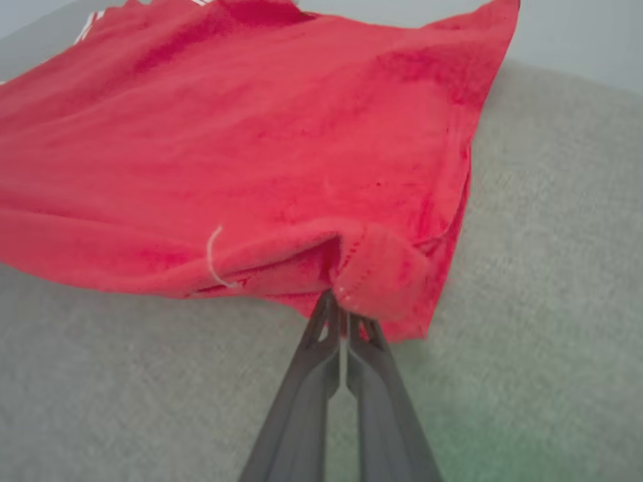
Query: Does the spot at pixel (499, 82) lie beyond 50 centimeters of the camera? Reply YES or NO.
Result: NO
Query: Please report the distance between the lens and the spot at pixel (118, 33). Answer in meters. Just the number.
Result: 0.308
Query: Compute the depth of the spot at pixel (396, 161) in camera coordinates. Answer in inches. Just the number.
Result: 6.8
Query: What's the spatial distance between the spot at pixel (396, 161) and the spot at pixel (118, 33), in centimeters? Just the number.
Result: 29.4
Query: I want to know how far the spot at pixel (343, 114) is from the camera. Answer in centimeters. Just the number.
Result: 20.0
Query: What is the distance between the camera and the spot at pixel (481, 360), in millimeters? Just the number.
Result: 118
